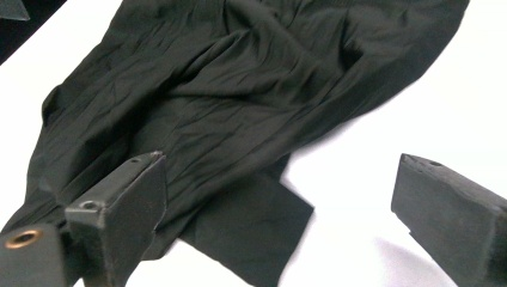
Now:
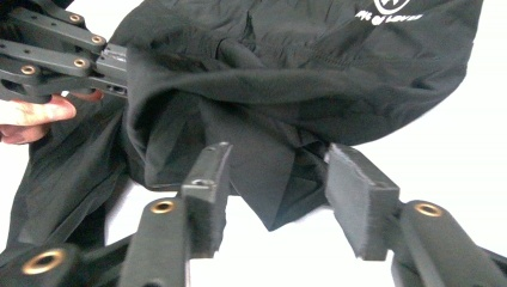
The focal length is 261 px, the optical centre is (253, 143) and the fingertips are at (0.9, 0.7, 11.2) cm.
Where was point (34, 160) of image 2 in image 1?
[48, 123]
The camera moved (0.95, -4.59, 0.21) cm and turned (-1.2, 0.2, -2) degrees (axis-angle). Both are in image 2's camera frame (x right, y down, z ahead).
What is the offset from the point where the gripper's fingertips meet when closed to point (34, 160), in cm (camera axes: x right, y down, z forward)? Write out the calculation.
Same point in image 1: (48, 123)
Lens distortion: small
Corrected for the turn = (48, 123) rotated by (1.2, -0.2, 2) degrees = (47, 110)
Parallax in y = 110 − 160 = -50 px
Pixels from centre = 110 − 143 = -33 px
Depth = (focal length × move down − pixels from centre × move ahead) ÷ parallax = (261 × (-4.59) − (-33) × 0.21) ÷ (-50) = (-1197.99 − (-6.93)) ÷ (-50) = -1191.06 ÷ (-50) = 23.8 cm
Right of the camera ≈ -20.2 cm
Down from the camera ≈ 1.6 cm
Offset = (right, down, depth) − fingertips = (-20.2, 1.6, 23.8) − (0.9, 0.7, 11.2) = (-21.1, 0.9, 12.6) cm
Between the fingers? no
